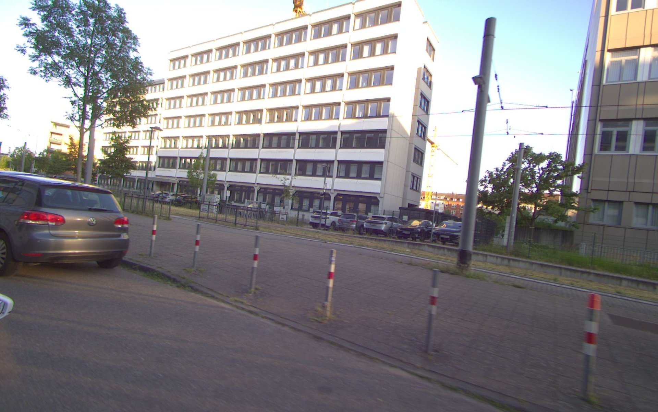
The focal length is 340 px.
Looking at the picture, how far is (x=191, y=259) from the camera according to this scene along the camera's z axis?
290 inches

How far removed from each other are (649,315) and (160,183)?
6252cm

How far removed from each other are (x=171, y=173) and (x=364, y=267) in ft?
177

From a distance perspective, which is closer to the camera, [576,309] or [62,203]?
[62,203]

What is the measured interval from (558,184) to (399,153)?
16.1 meters

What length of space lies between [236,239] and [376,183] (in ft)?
82.5

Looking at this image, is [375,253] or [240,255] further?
[375,253]

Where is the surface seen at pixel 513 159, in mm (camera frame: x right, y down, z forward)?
(12041, -3510, 22240)

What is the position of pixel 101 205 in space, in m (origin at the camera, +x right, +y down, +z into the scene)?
(-4.04, -0.16, 5.97)

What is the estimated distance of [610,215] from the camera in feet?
75.3

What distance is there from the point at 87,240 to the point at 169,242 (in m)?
3.97

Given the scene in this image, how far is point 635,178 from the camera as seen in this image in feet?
72.3

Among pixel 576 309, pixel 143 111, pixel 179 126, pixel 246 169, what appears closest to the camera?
pixel 576 309

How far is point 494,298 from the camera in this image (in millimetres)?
6550

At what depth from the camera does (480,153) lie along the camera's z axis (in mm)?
8608

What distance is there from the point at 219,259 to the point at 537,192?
2307cm

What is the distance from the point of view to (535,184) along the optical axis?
70.7 feet

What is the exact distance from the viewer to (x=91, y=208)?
5.45 m

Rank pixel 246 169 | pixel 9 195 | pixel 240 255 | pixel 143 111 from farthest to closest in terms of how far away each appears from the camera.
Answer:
pixel 246 169 > pixel 143 111 > pixel 240 255 > pixel 9 195

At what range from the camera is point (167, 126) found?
5672 centimetres

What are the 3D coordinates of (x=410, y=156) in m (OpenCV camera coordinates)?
(9.31, -6.59, 39.65)

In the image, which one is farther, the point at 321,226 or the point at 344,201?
the point at 344,201

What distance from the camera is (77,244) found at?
520 centimetres
